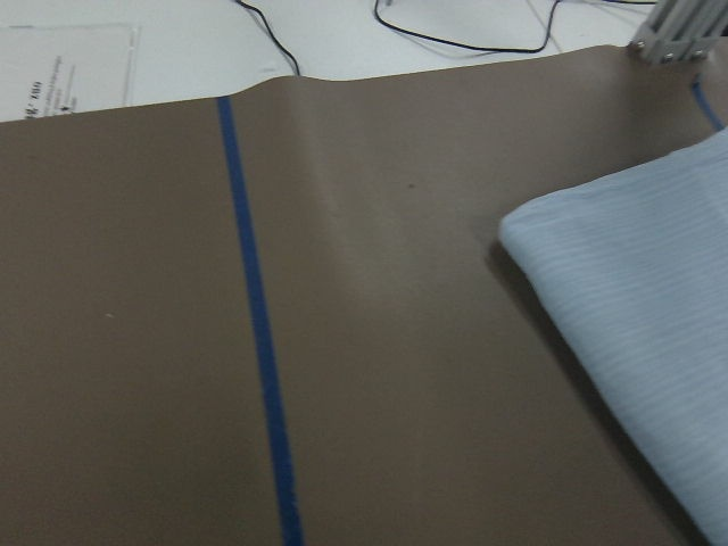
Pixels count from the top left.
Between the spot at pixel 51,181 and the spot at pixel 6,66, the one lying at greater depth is the spot at pixel 6,66.
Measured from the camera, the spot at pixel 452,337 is 12.8 in away.
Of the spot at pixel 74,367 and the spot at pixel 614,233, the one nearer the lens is the spot at pixel 74,367.
